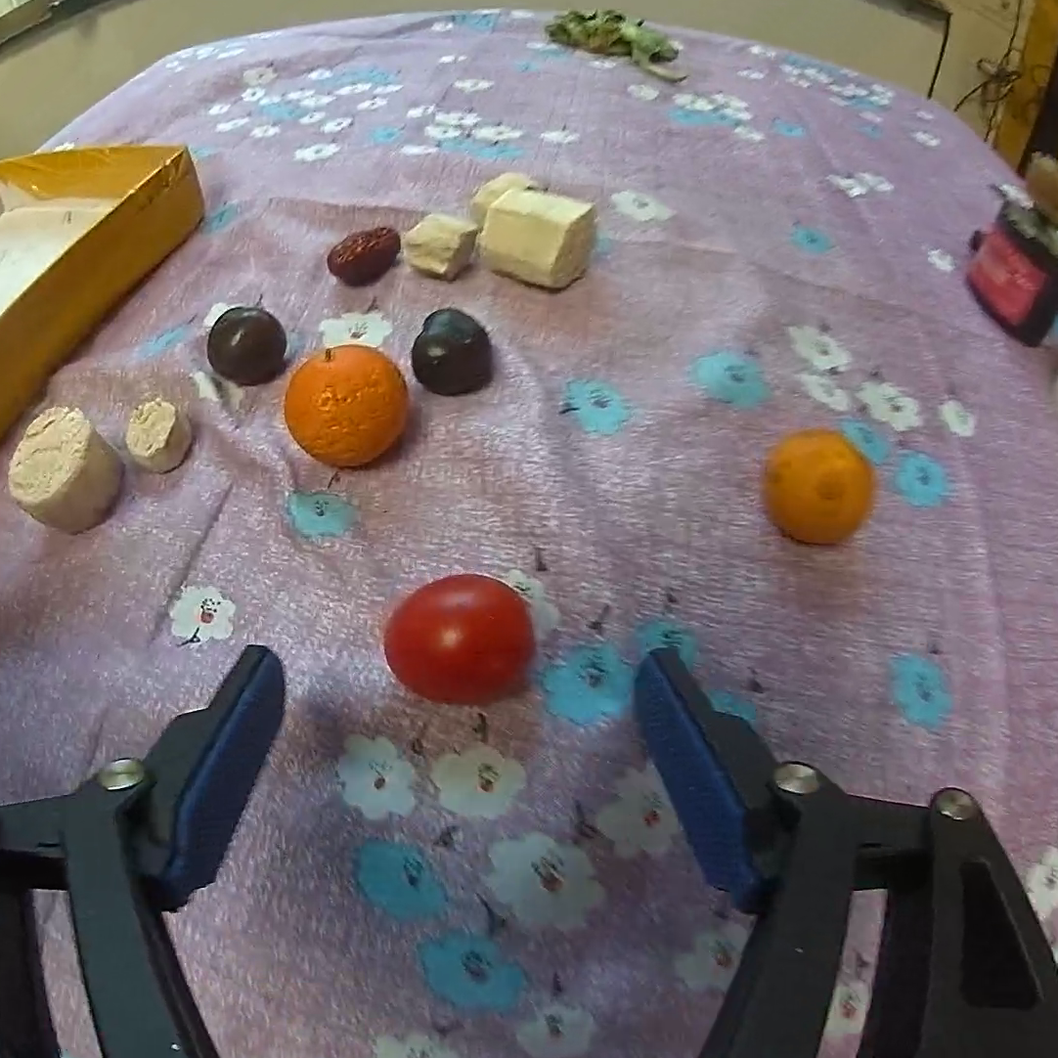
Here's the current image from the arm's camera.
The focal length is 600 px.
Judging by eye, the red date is 21 cm from the camera.
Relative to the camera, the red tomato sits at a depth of 12 cm.
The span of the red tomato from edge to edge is 3 cm.
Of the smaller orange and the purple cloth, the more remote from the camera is the purple cloth.
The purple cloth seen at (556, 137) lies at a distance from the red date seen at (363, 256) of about 16 cm.
